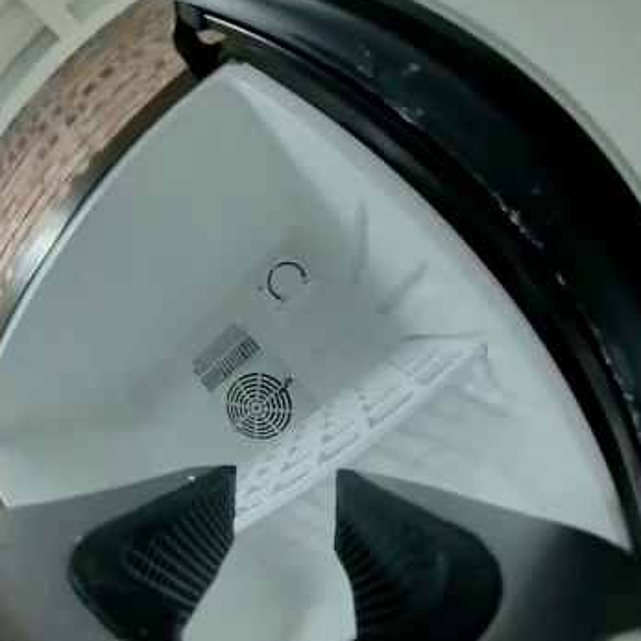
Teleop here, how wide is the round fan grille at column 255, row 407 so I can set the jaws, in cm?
8.1 cm
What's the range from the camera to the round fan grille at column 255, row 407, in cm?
32.1 cm
